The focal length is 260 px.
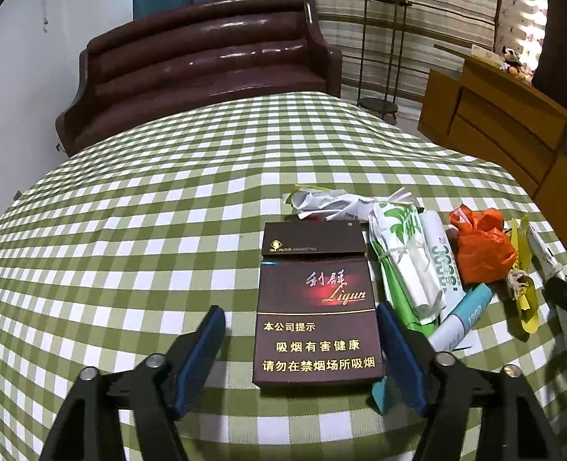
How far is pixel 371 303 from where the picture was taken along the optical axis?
0.357 feet

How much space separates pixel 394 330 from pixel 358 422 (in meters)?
0.050

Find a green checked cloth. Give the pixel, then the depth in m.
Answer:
(129,222), 0.189 m

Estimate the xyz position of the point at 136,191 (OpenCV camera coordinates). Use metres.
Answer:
(-0.145, -0.040, 0.219)

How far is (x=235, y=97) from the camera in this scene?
1.300m

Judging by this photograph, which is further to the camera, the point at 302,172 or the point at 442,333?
the point at 302,172

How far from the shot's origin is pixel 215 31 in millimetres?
1396

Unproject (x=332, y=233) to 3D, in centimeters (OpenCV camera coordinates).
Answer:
(2.7, 0.1, 13.8)

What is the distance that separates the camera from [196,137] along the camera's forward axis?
0.318m

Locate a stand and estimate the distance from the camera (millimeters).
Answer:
(381, 105), 1509 millimeters

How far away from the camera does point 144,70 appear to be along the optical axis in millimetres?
1401

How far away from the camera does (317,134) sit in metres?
0.300

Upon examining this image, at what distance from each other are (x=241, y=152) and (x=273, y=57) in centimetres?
168.5

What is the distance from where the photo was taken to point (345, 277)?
12.0 cm

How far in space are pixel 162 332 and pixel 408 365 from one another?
4.92 inches

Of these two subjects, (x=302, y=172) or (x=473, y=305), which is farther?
(x=302, y=172)

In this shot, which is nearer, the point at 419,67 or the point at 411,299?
the point at 411,299

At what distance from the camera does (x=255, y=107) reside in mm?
383

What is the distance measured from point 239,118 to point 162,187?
0.188 metres
